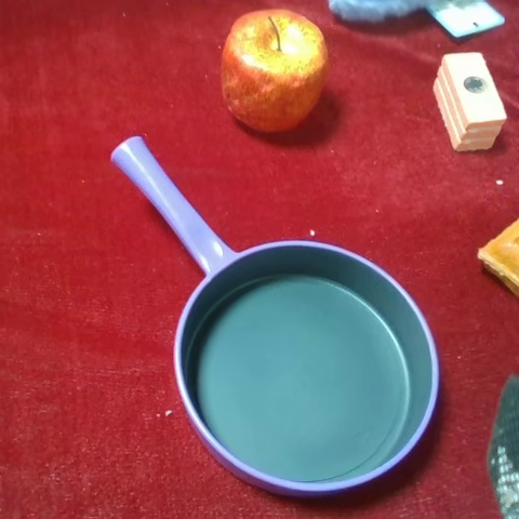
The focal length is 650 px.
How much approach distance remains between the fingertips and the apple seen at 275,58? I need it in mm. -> 345
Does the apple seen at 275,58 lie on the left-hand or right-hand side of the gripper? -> right
